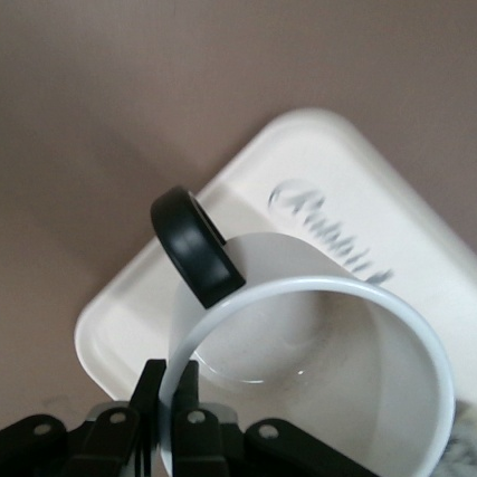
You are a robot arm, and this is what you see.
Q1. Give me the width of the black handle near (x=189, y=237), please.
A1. 0.6 inches

